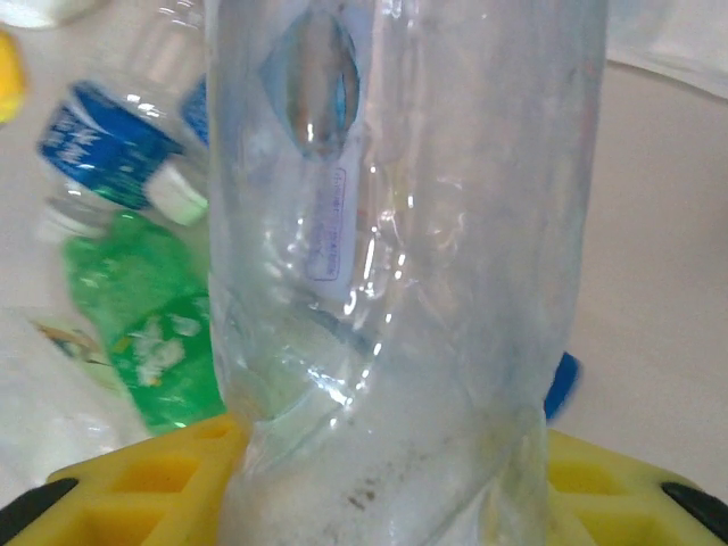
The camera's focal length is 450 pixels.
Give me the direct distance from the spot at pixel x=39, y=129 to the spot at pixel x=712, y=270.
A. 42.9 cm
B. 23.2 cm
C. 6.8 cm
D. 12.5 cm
A.
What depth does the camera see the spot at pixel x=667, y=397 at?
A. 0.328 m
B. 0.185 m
B.
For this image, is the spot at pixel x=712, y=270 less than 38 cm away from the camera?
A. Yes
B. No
A.
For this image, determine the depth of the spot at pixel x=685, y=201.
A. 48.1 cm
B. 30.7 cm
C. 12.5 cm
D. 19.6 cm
D.
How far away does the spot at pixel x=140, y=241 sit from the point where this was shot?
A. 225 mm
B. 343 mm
A.
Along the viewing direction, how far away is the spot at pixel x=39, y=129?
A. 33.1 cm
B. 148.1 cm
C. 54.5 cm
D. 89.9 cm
A.
